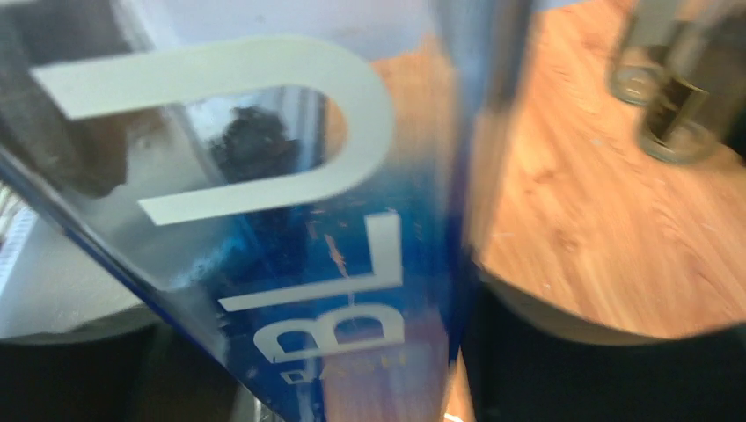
the wine bottle at (x=695, y=105) sideways distance from gripper: 0.318 metres right
TCP approach offset of the wine bottle at (x=695, y=105): 0.228 metres
